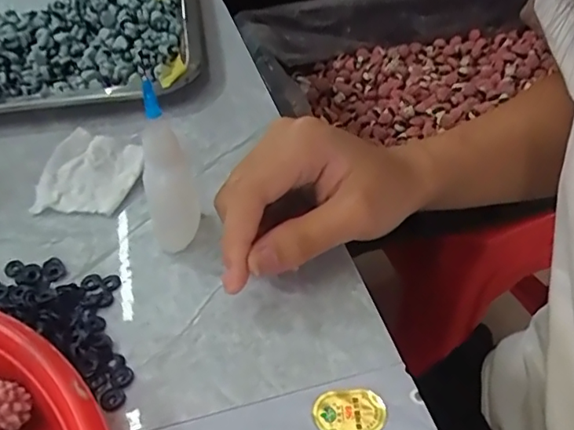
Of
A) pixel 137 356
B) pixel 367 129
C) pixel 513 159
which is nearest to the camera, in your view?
pixel 137 356

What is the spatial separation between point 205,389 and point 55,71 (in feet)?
0.89

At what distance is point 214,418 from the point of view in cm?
21.2

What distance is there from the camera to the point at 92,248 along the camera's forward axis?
0.917 ft

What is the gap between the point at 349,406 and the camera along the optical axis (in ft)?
0.70

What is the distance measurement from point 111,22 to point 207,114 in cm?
14.6

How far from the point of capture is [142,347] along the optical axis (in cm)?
23.5

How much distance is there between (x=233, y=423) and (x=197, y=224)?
108mm

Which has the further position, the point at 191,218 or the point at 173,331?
the point at 191,218

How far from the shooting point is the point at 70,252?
27.8cm

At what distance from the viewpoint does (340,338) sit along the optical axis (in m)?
0.24

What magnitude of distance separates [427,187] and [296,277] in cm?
8.6

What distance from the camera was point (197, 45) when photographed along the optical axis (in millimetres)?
425

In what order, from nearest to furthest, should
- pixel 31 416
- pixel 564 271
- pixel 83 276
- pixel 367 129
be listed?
pixel 31 416 < pixel 83 276 < pixel 564 271 < pixel 367 129

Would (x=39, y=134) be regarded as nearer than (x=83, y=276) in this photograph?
No

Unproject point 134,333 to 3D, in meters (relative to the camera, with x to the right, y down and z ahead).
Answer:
(-0.067, 0.053, 0.241)

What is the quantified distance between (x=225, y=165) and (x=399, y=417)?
7.22 inches

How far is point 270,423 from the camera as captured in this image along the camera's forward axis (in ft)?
0.69

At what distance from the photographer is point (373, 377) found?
22.4cm

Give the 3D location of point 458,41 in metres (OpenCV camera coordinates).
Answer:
(0.280, -0.285, 0.893)

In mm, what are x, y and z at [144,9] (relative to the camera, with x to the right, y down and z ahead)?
(-117, -170, 451)

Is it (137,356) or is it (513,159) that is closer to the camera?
(137,356)

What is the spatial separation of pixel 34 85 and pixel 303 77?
1.725 feet
